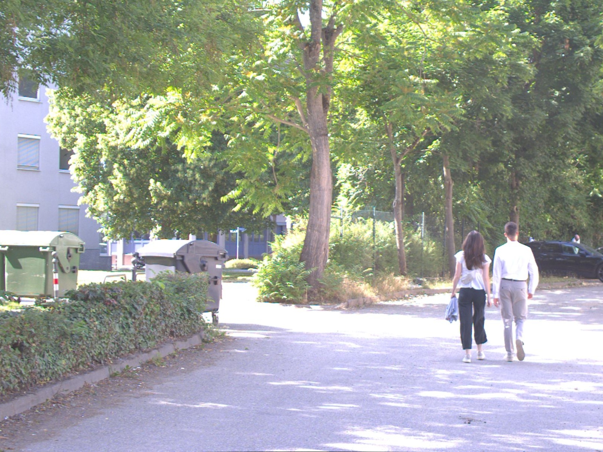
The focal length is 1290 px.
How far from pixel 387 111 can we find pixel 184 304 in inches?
652

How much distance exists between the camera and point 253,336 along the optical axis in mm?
19110

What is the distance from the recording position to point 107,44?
1239 centimetres

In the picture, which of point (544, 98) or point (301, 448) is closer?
point (301, 448)

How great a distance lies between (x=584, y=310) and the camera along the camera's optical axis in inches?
1062

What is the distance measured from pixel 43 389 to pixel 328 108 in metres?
16.9

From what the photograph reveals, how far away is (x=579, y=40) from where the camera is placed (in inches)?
1425

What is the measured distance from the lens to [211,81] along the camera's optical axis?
644 inches

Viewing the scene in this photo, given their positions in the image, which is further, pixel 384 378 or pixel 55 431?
pixel 384 378

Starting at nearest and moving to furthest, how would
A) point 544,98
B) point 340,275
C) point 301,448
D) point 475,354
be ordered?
point 301,448, point 475,354, point 340,275, point 544,98

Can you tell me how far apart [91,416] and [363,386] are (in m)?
3.78

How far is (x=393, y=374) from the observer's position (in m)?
14.8

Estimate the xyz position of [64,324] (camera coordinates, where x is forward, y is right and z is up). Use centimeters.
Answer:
(1171, -215, -89)

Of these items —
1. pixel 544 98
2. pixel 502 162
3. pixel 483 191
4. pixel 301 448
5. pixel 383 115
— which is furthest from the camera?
pixel 483 191

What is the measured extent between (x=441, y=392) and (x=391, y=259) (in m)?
20.7

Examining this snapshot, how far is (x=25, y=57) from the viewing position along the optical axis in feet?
39.1

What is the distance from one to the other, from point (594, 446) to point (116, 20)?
597 cm

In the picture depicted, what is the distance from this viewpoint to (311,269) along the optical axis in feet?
88.5

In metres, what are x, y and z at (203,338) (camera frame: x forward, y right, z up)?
(17.42, -1.32, -1.51)

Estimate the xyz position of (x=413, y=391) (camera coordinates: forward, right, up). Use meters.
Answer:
(13.24, 1.15, -1.68)

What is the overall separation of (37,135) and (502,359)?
4392 centimetres

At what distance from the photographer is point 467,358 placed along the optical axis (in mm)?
16928

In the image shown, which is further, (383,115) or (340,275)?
(383,115)
